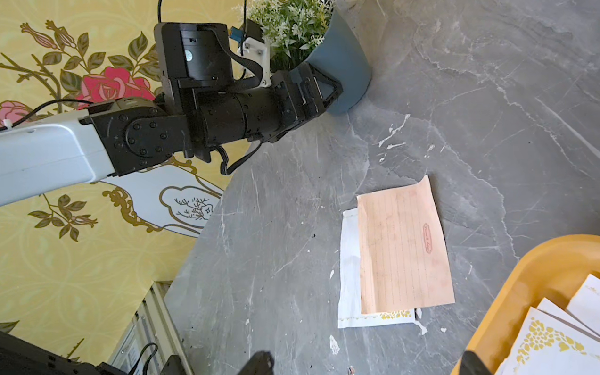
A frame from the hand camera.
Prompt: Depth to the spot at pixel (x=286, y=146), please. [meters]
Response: Roughly 0.618 m from the viewpoint.

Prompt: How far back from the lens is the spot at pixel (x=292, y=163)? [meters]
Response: Roughly 0.585 m.

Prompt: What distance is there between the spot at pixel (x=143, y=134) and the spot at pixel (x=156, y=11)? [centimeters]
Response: Straight line: 40.8 cm.

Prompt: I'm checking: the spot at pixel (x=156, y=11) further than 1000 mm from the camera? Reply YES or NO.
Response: NO.

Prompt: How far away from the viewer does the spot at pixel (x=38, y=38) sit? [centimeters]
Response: Maybe 57.0 cm.

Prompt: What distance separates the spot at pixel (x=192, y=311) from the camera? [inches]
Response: I'd say 24.6 in.

